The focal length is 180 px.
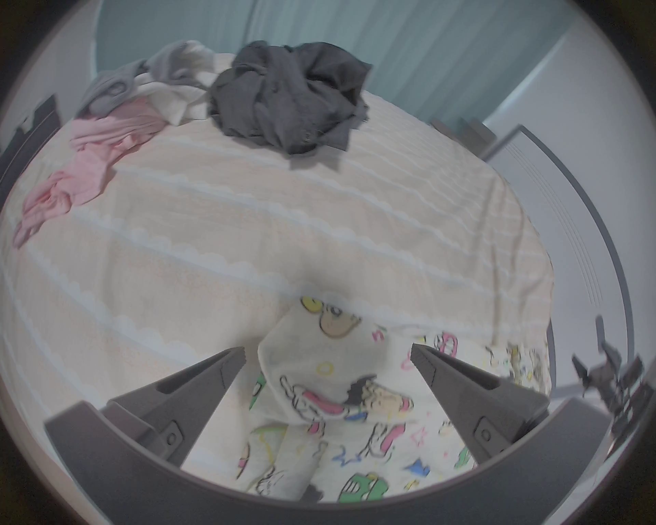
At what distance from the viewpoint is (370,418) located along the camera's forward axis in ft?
0.35

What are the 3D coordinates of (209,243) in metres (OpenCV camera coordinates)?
(-0.107, -0.017, 0.141)

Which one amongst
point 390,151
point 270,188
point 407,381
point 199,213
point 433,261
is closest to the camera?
point 407,381

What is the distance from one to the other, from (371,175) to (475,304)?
0.28 meters

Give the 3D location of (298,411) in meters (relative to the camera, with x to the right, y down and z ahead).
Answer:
(-0.020, 0.100, 0.097)

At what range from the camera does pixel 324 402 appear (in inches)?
4.06

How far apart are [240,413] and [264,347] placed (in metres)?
0.06

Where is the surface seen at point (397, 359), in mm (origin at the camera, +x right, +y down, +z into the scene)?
(57, 79, 127)

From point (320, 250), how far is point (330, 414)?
0.467ft

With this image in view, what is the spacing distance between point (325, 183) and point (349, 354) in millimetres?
202

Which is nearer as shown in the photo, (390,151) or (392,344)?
(392,344)

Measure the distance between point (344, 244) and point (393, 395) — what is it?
15.1 centimetres

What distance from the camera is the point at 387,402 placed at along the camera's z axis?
11.2cm

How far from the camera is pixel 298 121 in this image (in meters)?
0.17

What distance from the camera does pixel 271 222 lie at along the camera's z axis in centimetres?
17.1

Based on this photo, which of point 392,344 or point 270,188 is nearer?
point 392,344

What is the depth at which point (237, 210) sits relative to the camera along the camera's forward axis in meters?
0.16

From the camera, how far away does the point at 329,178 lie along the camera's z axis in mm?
230

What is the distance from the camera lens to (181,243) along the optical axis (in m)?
0.13

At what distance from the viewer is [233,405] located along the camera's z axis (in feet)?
0.32

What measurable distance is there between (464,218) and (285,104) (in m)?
0.43

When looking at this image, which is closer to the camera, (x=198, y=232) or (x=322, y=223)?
(x=198, y=232)

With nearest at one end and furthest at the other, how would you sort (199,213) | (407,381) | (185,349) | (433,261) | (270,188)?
(185,349) → (407,381) → (199,213) → (270,188) → (433,261)
